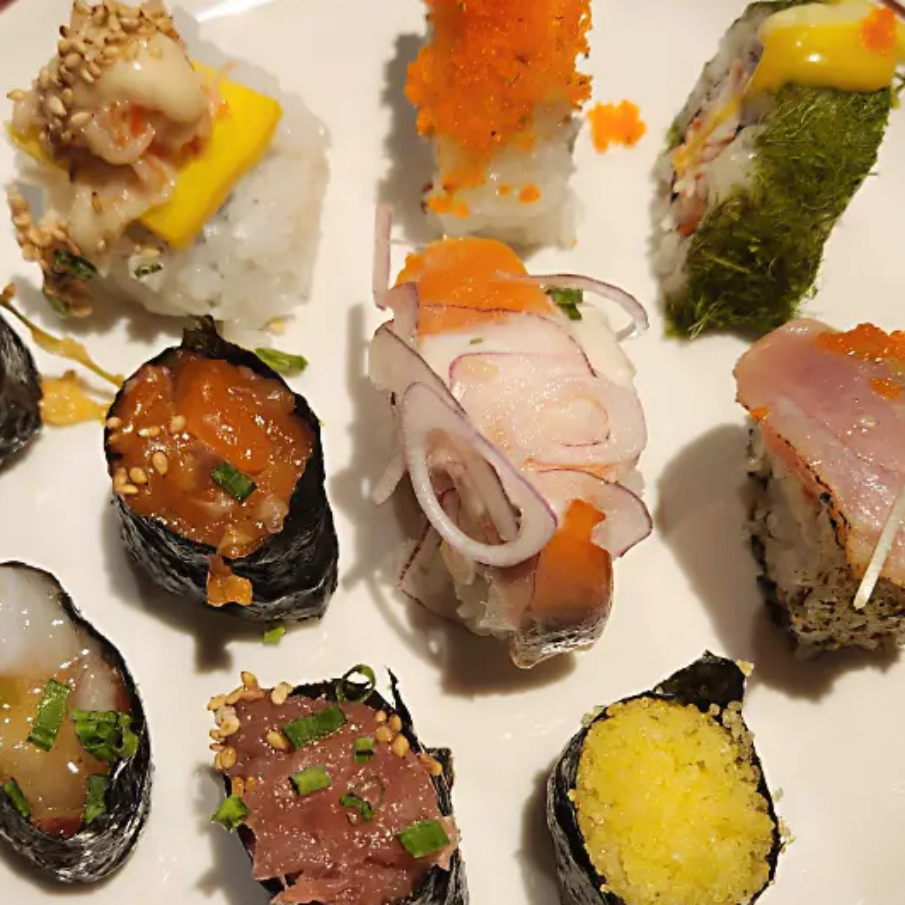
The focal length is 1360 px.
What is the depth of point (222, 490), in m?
0.207
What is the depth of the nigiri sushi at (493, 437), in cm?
22.4
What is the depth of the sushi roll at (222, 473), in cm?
22.2
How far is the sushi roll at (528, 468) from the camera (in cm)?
22.4
